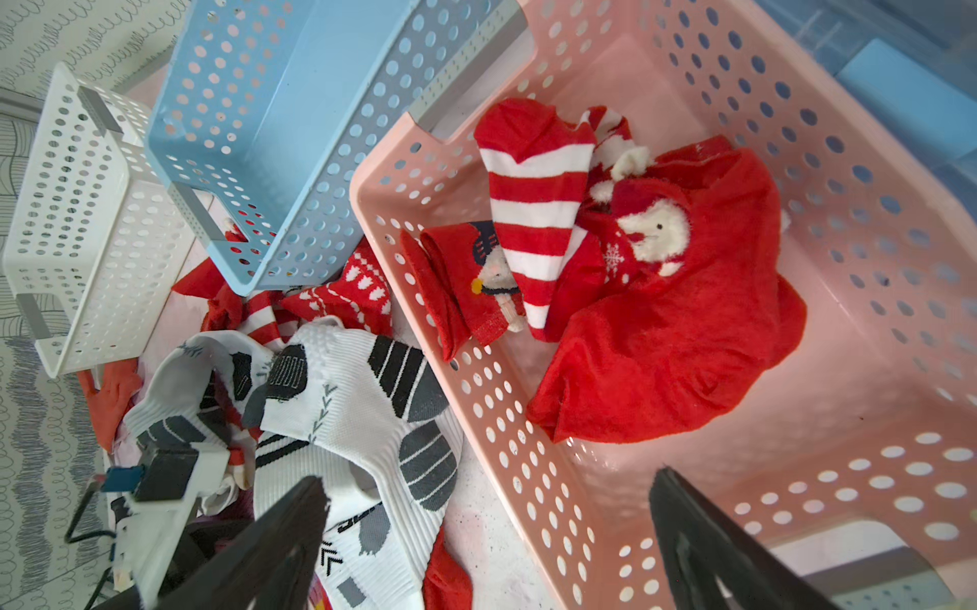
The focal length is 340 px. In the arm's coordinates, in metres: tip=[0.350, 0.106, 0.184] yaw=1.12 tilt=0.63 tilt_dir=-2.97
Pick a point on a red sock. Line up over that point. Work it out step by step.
Red sock: pixel (535, 211)
Going straight down, the gripper lands at: (563, 395)
Gap right in the image ≈ -0.012 m
Gap up in the image ≈ 0.101 m
Image right, in the arm's axes = (cos(yaw), sin(yaw)) = (cos(1.12), sin(1.12)) = (0.436, 0.900)
Image up, in the arm's axes = (-sin(yaw), cos(yaw)) = (-0.900, 0.436)
Move = gap right × image right + gap up × image up = -0.012 × (0.436, 0.900) + 0.101 × (-0.900, 0.436) = (-0.096, 0.033) m
New position = tip + move = (0.350, 0.106) + (-0.096, 0.033) = (0.254, 0.139) m
Length of the move = √((-0.096)² + 0.033²) = 0.102 m
Lined up before the move (within 0.02 m)? 0.102 ≥ 0.02, so no
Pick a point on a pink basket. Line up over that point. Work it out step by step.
Pink basket: pixel (527, 475)
Going straight down, the gripper lands at: (563, 395)
Gap right in the image ≈ -0.022 m
Gap up in the image ≈ -0.047 m
Image right, in the arm's axes = (cos(yaw), sin(yaw)) = (cos(1.12), sin(1.12)) = (0.436, 0.900)
Image up, in the arm's axes = (-sin(yaw), cos(yaw)) = (-0.900, 0.436)
Move = gap right × image right + gap up × image up = -0.022 × (0.436, 0.900) + (-0.047) × (-0.900, 0.436) = (0.033, -0.040) m
New position = tip + move = (0.350, 0.106) + (0.033, -0.040) = (0.383, 0.066) m
Length of the move = √(0.033² + (-0.040)²) = 0.052 m
Lined up before the move (within 0.02 m)? 0.052 ≥ 0.02, so no
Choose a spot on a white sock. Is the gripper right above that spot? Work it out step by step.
White sock: pixel (370, 400)
Going straight down, the gripper lands at: (563, 395)
Gap right in the image ≈ -0.138 m
Gap up in the image ≈ -0.015 m
Image right, in the arm's axes = (cos(yaw), sin(yaw)) = (cos(1.12), sin(1.12)) = (0.436, 0.900)
Image up, in the arm's axes = (-sin(yaw), cos(yaw)) = (-0.900, 0.436)
Move = gap right × image right + gap up × image up = -0.138 × (0.436, 0.900) + (-0.015) × (-0.900, 0.436) = (-0.047, -0.131) m
New position = tip + move = (0.350, 0.106) + (-0.047, -0.131) = (0.303, -0.025) m
Length of the move = √((-0.047)² + (-0.131)²) = 0.139 m
Lined up (within 0.02 m)? 0.139 ≥ 0.02, so no
